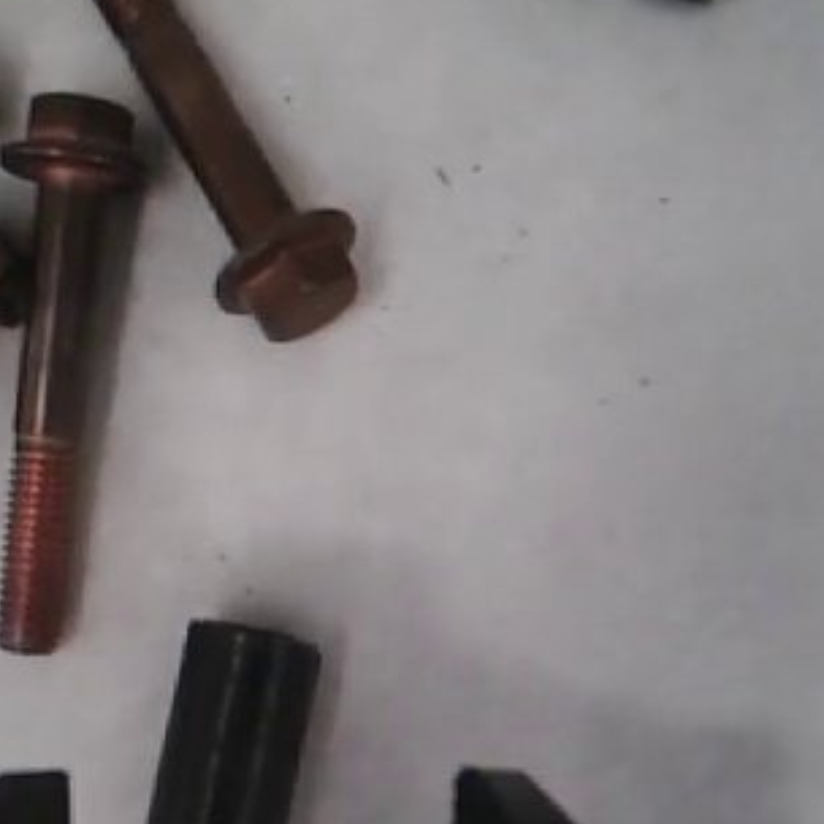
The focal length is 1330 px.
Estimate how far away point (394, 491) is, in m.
0.17
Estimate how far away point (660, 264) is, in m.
0.16
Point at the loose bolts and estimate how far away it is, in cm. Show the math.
Position in the image: (50, 380)
Opposite edges: (66, 622), (69, 96)
Size in pixels = √((69 - 66)² + (622 - 96)²) = 526 px
Actual size ≈ 6.6 cm
Distance = focal length × actual size / size in pixels = 1330 × 6.6 / 526 = 16.7 cm
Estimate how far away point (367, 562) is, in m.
0.17
